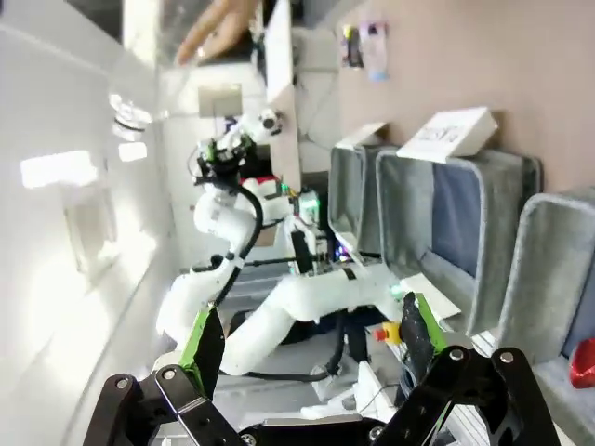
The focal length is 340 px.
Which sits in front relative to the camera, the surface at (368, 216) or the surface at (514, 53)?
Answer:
The surface at (514, 53).
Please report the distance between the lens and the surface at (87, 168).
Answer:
2.581m.
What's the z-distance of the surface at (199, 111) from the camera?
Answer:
5.132m.
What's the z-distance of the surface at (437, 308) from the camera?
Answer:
0.452m.
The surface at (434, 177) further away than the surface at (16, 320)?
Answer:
No.
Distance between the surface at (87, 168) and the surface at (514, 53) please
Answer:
3.120m.
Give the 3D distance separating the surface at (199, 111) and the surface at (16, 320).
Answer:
4.460m.
